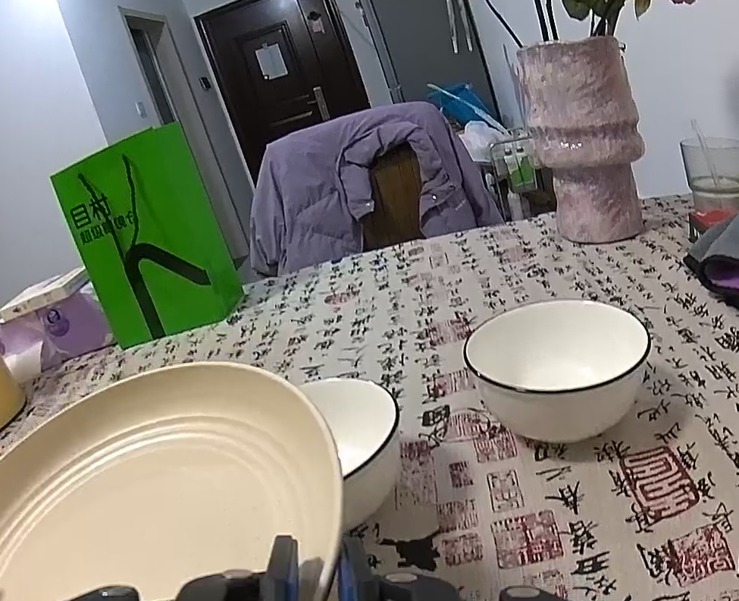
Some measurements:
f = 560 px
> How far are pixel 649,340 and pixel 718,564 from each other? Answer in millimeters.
Straight line: 139 millimeters.
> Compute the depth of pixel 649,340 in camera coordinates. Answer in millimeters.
312 millimeters, roughly.
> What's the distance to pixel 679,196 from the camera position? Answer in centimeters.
Depth: 77.0 centimeters.
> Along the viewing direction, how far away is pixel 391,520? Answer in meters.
0.314 meters or so.
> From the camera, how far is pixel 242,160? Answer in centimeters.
The camera is 502.1 centimeters from pixel 242,160.
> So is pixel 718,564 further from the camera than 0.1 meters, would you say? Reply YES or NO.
YES.
